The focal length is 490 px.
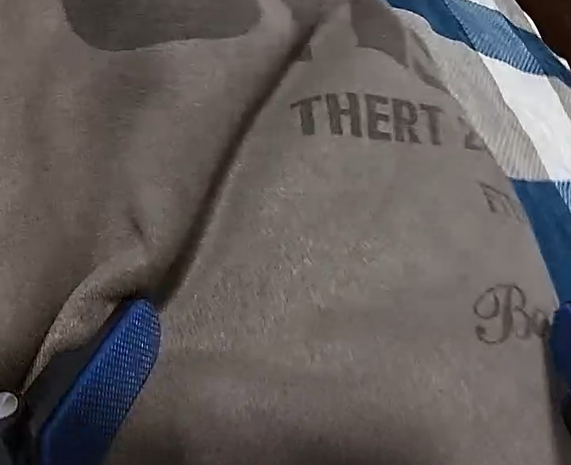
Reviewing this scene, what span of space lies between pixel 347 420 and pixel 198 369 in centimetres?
3.4

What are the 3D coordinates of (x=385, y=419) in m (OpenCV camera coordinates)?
(0.021, 0.042, 0.103)

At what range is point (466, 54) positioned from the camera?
429 mm

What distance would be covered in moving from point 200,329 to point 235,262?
1.9 cm

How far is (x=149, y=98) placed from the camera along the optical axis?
0.418 ft

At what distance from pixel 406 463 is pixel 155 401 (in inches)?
2.23

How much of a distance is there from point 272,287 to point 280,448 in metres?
0.038

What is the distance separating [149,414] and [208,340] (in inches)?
0.87

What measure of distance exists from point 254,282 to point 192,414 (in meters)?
0.035

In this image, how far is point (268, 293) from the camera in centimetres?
11.6

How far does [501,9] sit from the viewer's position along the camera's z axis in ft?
1.945

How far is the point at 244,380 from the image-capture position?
0.345ft

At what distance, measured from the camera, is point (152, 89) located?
5.05 inches

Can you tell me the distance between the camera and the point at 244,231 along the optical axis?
0.123m

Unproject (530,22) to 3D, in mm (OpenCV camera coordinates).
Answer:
(373, -320, 641)

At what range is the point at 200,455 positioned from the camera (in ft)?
0.323

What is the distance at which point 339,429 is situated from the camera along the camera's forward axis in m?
0.102

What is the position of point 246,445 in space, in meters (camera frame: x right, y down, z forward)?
(-0.010, 0.046, 0.100)
